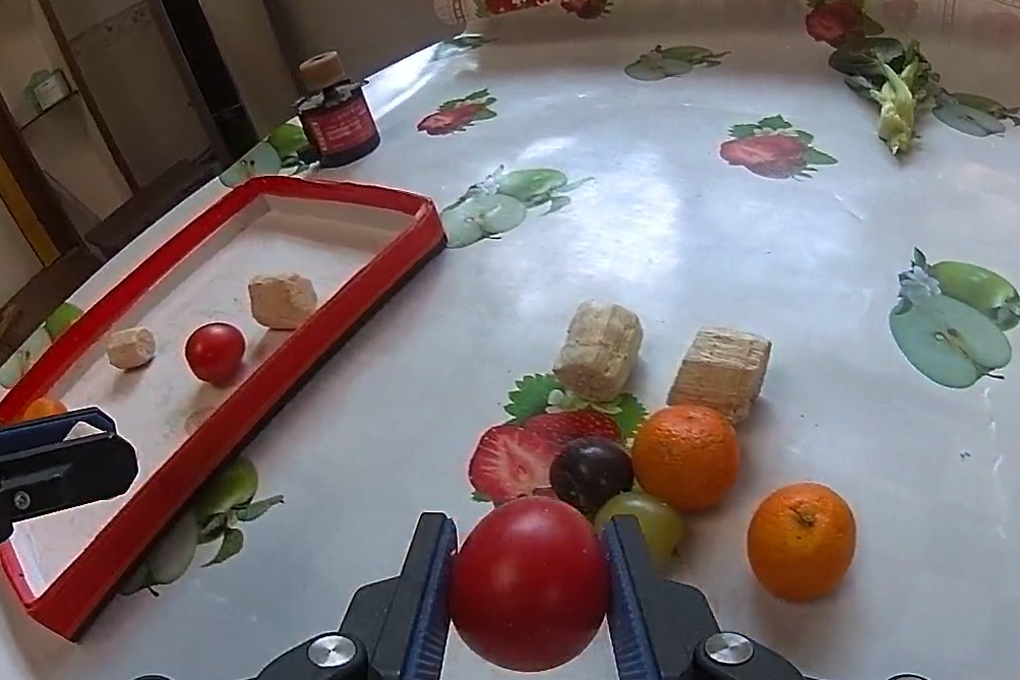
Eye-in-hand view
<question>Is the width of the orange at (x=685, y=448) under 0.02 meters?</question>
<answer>Nope</answer>
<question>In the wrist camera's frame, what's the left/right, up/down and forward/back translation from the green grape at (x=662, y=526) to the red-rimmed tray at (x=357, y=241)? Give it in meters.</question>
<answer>Left: 0.148 meters, up: 0.129 meters, forward: 0.196 meters</answer>
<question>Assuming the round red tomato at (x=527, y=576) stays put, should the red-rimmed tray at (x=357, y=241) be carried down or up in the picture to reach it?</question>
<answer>Down</answer>
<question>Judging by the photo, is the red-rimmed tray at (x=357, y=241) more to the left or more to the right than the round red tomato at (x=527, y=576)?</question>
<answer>Left</answer>
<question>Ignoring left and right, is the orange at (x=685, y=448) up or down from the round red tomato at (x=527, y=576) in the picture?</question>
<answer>Up</answer>
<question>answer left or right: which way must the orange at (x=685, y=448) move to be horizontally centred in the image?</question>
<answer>Left</answer>
